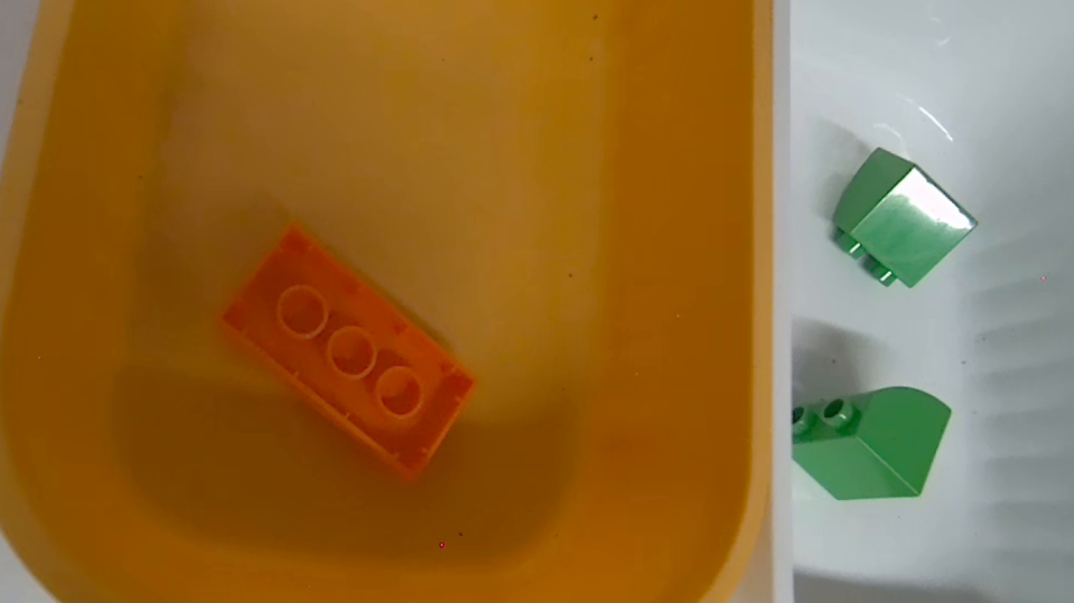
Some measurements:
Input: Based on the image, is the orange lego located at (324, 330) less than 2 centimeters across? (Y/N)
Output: N
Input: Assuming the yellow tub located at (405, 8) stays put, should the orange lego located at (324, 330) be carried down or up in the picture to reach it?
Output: Up
